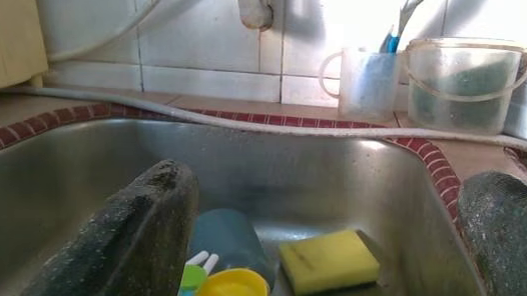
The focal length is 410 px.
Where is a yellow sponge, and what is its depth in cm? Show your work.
Location: (328, 262)
Endpoints: (286, 271), (370, 253)
Span in the image = √((370 − 286)² + (271 − 253)²) = 86 px
True span ≈ 9.3 cm
Depth = focal length × true span ÷ span in the image = 410 × 9.3 ÷ 86 = 44.3 cm
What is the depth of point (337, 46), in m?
0.50
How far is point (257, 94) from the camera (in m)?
0.53
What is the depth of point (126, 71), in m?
0.53
